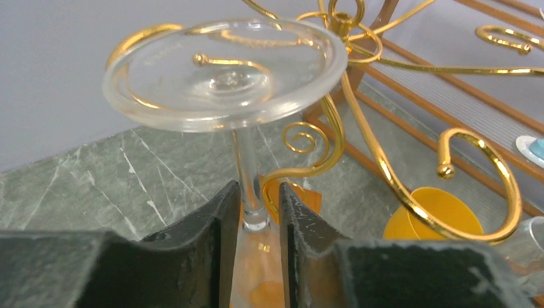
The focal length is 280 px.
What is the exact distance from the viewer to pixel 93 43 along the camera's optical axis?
1.267ft

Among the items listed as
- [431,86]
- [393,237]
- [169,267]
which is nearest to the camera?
[169,267]

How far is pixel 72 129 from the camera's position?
1.460ft

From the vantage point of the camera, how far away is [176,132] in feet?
1.711

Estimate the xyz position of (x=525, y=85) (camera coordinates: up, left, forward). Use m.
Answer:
(0.135, -0.485, 0.524)

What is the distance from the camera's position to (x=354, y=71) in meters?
0.591

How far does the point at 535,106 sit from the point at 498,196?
0.182 m

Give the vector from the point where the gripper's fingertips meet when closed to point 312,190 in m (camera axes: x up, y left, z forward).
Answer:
(-0.044, -0.077, 0.334)

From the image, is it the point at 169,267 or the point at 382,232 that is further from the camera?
the point at 382,232

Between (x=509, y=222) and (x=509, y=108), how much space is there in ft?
1.664

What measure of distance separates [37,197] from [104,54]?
9.03 inches

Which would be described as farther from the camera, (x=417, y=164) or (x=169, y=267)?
(x=417, y=164)

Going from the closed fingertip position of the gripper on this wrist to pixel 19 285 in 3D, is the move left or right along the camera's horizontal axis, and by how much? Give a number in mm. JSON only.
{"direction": "left", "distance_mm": 22}

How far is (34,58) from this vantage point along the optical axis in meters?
0.355

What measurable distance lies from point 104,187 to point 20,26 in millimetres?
229

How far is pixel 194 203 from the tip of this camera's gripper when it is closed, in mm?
310

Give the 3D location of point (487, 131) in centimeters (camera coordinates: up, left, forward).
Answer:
(3.8, -33.3, 42.0)

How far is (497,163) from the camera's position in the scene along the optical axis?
4.14 inches

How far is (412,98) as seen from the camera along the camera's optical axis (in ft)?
1.443

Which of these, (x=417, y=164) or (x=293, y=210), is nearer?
(x=293, y=210)

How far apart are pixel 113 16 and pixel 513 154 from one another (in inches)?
23.22

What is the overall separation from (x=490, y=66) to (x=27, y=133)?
834 mm

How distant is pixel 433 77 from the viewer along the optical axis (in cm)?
50.7

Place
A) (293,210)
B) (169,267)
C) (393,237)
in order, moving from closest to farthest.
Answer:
(169,267) → (293,210) → (393,237)

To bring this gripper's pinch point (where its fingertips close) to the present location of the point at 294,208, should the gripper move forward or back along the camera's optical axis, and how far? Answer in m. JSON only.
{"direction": "back", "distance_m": 0.045}

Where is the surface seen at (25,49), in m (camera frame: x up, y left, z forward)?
(0.133, 0.309, 0.344)

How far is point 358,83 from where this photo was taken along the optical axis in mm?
645
